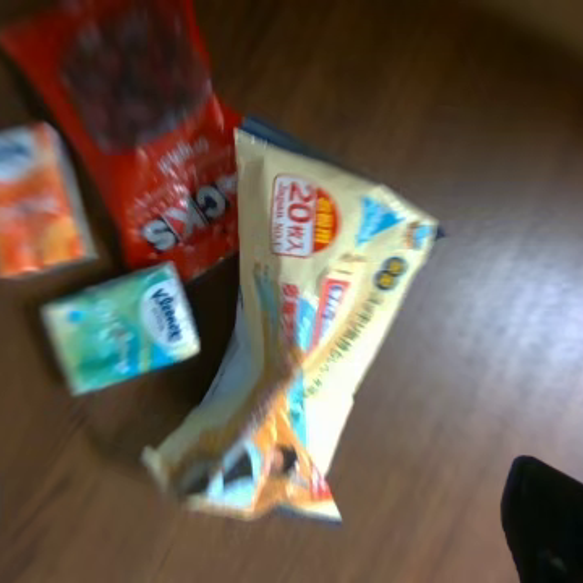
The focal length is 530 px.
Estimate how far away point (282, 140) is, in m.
0.32
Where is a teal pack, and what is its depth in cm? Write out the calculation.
Location: (123, 331)
Edge pixels: (56, 351), (188, 306)
Size in the image = sqrt((188 - 56)**2 + (351 - 306)**2) = 139 px
Real size ~ 8.0 cm
Distance from the camera = focal length * real size / size in the image = 530 * 8.0 / 139 = 30.5 cm
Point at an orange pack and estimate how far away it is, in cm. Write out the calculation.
Location: (12, 162)
Edge pixels: (3, 132), (41, 269)
Size in the image = sqrt((41 - 3)**2 + (269 - 132)**2) = 142 px
Real size ~ 7.7 cm
Distance from the camera = focal length * real size / size in the image = 530 * 7.7 / 142 = 28.7 cm
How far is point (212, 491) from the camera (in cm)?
27.7
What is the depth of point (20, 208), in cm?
28.5
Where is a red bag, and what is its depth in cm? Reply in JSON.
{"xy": [109, 55], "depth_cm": 30.3}
